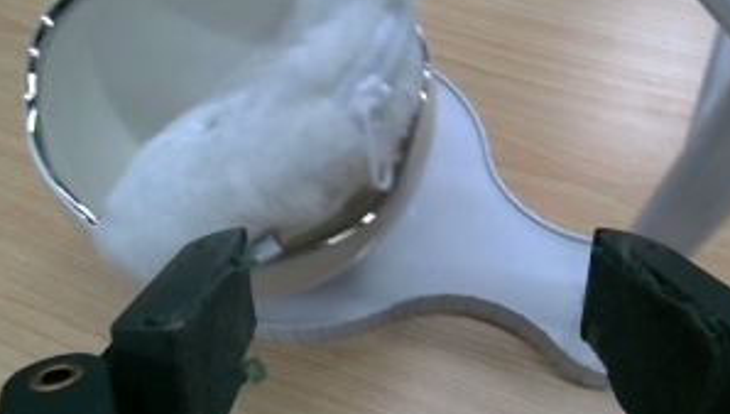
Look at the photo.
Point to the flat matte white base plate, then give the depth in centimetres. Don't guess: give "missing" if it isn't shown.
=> (459, 263), 22 centimeters
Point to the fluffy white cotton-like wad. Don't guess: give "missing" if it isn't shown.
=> (263, 148)
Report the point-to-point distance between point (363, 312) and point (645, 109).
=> roughly 19 centimeters
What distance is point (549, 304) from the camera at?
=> roughly 21 centimeters
